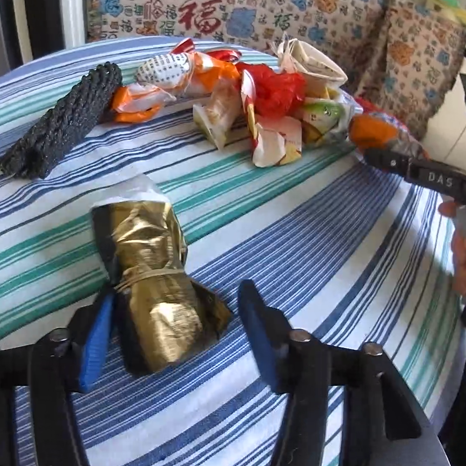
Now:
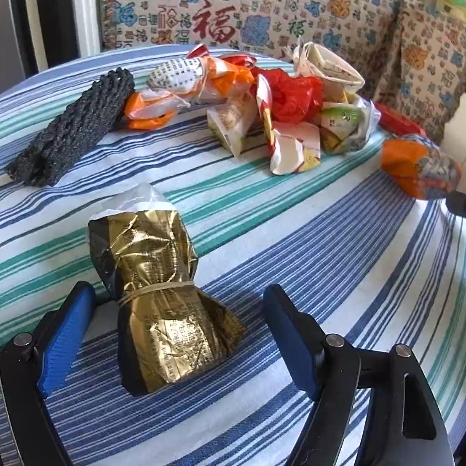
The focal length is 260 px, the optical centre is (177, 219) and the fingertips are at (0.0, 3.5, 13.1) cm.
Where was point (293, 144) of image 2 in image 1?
[276, 137]
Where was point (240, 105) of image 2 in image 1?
[225, 100]
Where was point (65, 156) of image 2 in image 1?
[56, 150]
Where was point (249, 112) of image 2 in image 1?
[233, 107]
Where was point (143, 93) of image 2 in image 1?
[130, 88]
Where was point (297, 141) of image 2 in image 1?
[279, 135]
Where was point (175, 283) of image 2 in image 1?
[171, 270]
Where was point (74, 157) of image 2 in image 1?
[64, 150]
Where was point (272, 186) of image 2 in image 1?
[255, 178]
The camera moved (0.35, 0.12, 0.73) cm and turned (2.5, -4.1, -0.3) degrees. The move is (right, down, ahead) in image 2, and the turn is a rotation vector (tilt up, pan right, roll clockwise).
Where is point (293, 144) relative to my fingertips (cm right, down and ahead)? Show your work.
Same point in image 1: (276, 137)
Lens distortion: too large to triangulate
Depth ~ 17.6 cm
Right of the camera ~ 8.7 cm
Down from the camera ~ -5.6 cm
Offset = (right, down, depth) - fingertips = (8.7, -5.6, 17.6) - (0.0, 3.5, 13.1) = (8.7, -9.1, 4.5) cm
Would the fingertips close on that exact spot? no
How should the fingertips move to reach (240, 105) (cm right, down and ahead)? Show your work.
Same point in image 1: (225, 100)
Lens distortion: too large to triangulate
Depth ~ 17.8 cm
Right of the camera ~ 4.7 cm
Down from the camera ~ -8.5 cm
Offset = (right, down, depth) - fingertips = (4.7, -8.5, 17.8) - (0.0, 3.5, 13.1) = (4.7, -12.0, 4.7) cm
Would the fingertips close on that exact spot? no
